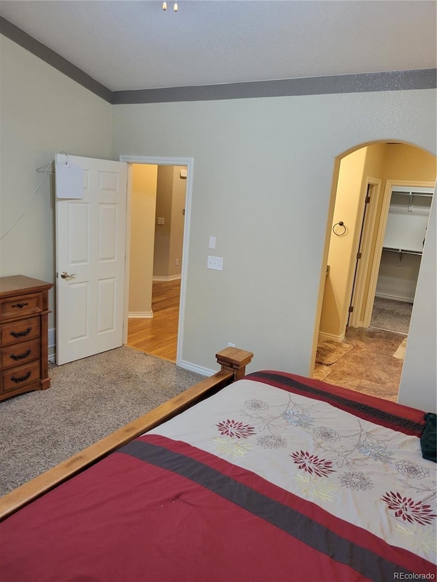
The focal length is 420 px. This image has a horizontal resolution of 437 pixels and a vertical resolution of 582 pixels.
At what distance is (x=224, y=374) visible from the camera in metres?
2.50

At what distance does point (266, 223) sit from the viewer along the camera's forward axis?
3.51m

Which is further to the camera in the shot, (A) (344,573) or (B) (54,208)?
(B) (54,208)

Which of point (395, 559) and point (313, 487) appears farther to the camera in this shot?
point (313, 487)

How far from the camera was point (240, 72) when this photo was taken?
10.8ft

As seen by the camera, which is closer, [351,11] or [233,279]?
[351,11]

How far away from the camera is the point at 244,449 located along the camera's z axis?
1650 mm

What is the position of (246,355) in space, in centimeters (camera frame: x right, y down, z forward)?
(17, 39, 257)

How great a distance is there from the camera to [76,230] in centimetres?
389

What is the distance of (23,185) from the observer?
3.65 m

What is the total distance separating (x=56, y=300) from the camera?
13.0 feet

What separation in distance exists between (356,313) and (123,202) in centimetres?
355

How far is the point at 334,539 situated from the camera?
125cm

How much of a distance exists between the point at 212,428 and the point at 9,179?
2911 mm

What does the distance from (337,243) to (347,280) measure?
0.47m

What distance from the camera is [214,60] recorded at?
3.19 meters

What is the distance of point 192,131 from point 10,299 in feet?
6.94

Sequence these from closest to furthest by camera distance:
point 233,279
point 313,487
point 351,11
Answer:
point 313,487, point 351,11, point 233,279

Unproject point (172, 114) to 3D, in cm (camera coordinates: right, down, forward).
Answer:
(-43, -164, 389)

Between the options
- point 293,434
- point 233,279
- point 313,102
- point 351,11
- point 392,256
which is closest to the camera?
point 293,434

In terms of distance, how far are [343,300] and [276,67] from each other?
298 cm

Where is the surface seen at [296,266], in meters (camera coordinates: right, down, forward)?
(0.64, -0.20, 3.42)

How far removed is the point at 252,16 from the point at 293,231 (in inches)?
59.5
